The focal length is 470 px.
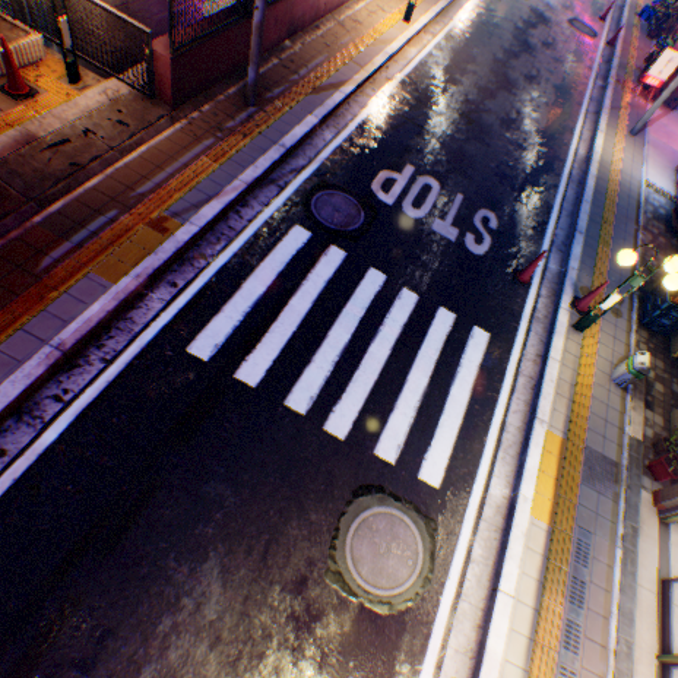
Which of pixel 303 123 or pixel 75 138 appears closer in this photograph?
pixel 75 138

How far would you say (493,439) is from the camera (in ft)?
23.7

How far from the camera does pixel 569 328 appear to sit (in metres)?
8.69

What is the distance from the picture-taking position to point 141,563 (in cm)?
536

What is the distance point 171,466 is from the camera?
19.5ft

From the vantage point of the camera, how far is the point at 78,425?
5964 millimetres

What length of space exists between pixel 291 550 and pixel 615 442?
5.63m

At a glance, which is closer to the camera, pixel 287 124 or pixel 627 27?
pixel 287 124

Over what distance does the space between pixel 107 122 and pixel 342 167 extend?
422 cm

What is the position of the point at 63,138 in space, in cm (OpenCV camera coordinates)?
(-421, -312, 775)

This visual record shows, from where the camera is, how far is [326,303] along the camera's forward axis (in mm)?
7835

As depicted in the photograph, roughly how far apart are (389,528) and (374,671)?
1.55m

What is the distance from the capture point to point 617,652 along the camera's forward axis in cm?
573

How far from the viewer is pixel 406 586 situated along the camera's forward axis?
5.81 meters

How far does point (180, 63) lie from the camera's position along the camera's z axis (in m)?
8.39

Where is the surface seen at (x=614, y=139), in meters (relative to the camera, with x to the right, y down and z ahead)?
(8.56, -6.17, 13.61)

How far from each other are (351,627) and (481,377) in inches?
167

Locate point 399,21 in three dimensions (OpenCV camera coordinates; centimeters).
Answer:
(187, -943, 1372)

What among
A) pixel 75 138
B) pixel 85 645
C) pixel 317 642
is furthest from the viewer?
pixel 75 138

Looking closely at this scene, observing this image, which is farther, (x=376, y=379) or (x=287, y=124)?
(x=287, y=124)

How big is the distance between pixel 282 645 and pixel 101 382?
3837 millimetres

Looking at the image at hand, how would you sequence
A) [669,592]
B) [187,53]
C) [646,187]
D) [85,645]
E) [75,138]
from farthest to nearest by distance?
[646,187]
[187,53]
[75,138]
[669,592]
[85,645]

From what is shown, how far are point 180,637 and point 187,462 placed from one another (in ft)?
6.08
